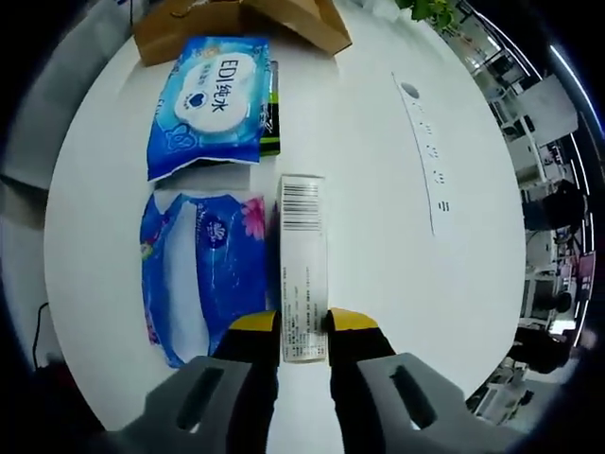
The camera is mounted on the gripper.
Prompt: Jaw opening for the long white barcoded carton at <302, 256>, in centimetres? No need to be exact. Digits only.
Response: 3

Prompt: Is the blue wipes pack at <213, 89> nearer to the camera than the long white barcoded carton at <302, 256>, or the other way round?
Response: long white barcoded carton

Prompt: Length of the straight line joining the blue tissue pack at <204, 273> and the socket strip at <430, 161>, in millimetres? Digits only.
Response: 298

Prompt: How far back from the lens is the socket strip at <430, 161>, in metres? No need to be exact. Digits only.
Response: 0.23

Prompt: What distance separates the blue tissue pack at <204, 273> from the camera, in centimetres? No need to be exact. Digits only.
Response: 10

